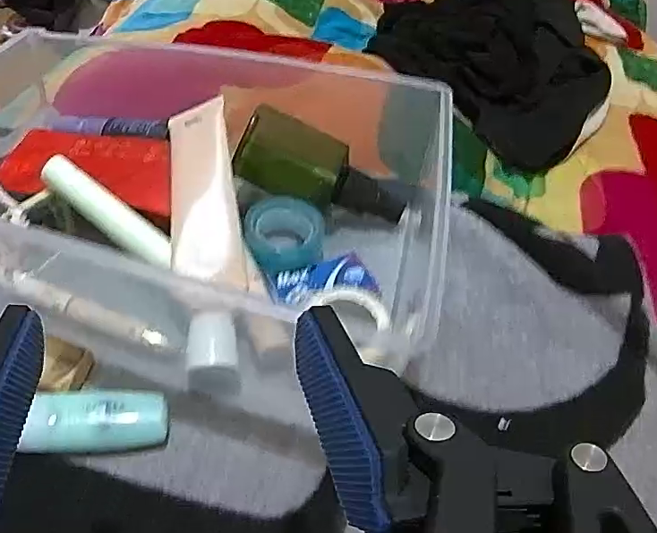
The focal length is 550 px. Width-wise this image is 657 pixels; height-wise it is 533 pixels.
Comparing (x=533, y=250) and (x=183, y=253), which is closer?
(x=183, y=253)

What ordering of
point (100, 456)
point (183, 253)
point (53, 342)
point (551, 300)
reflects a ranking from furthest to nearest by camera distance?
point (551, 300) → point (183, 253) → point (53, 342) → point (100, 456)

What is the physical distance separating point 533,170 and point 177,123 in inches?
15.97

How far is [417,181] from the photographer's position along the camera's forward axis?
0.990ft

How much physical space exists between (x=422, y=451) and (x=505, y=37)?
65.2cm

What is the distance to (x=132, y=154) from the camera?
27.8 cm

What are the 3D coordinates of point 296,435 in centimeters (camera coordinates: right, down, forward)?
(-1.0, 6.6, 21.0)

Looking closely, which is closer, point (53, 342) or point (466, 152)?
point (53, 342)

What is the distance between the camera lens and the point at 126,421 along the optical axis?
189 mm

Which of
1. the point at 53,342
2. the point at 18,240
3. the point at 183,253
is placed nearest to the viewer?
the point at 18,240

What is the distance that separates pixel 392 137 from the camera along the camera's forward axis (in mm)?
286

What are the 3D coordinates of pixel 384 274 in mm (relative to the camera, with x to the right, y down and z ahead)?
(28, 5, 274)

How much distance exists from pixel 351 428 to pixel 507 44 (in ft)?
2.10

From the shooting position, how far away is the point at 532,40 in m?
0.63

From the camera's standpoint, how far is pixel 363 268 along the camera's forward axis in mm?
262

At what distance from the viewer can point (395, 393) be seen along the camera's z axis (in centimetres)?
9.6

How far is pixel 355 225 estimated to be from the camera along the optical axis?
0.29 meters

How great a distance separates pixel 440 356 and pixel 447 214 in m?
0.07

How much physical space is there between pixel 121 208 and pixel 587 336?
0.23m

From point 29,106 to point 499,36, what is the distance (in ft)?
1.79

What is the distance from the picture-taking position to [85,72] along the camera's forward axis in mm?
294

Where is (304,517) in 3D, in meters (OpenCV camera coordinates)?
(-0.003, 0.091, 0.188)

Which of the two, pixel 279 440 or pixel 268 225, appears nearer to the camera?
pixel 279 440
